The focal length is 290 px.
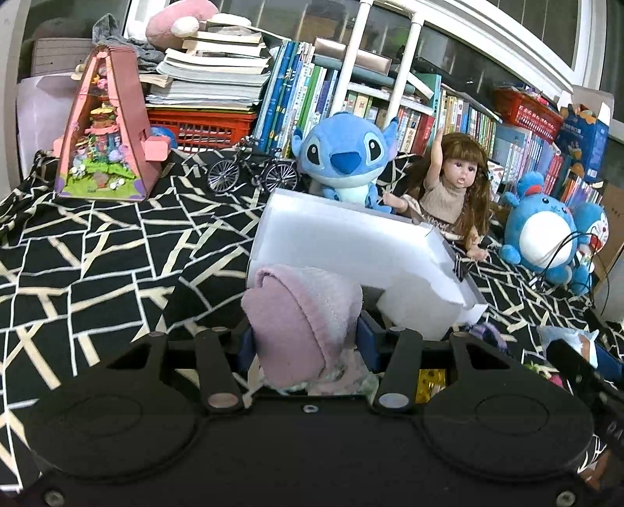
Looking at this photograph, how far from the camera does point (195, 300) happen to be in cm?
26.3

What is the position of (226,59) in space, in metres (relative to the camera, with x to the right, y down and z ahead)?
(-0.145, -0.321, 0.410)

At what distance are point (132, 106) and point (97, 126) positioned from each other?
2.52 inches

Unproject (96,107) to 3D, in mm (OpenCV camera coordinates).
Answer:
(-328, -213, 317)

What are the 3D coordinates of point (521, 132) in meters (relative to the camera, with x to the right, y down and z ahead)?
(0.562, -0.302, 0.579)

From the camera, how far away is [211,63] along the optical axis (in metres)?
0.407

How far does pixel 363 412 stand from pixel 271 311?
7.3 cm

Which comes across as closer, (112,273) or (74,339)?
(74,339)

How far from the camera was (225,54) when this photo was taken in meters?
0.422

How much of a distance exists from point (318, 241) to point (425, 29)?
75.2cm

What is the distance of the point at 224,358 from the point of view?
7.9 cm

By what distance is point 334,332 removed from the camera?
0.121 metres

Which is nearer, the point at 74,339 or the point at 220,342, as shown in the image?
the point at 220,342

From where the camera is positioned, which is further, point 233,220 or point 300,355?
point 233,220

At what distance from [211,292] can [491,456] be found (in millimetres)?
276

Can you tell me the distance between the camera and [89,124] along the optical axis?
326mm

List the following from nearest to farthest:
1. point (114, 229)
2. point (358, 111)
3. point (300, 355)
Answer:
point (300, 355)
point (114, 229)
point (358, 111)

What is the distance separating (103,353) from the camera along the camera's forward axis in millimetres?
180

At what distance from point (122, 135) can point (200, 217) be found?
17.7cm

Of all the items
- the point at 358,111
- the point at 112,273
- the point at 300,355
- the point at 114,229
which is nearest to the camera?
the point at 300,355

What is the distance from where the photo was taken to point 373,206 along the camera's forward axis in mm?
508

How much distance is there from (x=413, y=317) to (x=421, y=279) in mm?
36

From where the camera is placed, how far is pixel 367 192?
19.61 inches
